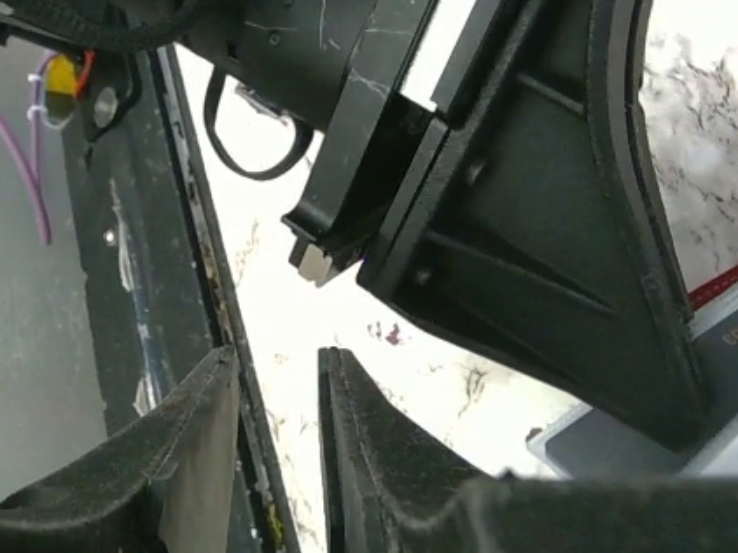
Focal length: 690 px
[request] What is the distance between the camera and pixel (228, 119)?
[reply] ~16.3 inches
[request] how about pixel (490, 7), is it farther than 3 inches from the camera
[reply] yes
[request] Which is closer to the camera if you compare pixel (728, 539) and pixel (707, 352)?
[reply] pixel (728, 539)
